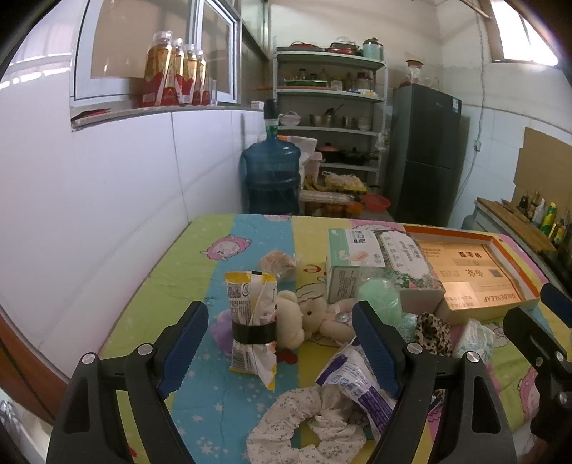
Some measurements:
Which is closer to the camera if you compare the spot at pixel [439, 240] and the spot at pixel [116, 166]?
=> The closer one is the spot at pixel [116, 166].
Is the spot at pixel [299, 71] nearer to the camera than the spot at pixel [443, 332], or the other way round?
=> The nearer one is the spot at pixel [443, 332].
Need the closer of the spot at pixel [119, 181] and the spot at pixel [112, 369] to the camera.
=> The spot at pixel [112, 369], by the look of it.
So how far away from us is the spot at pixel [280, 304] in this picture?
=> 0.222 metres, roughly.
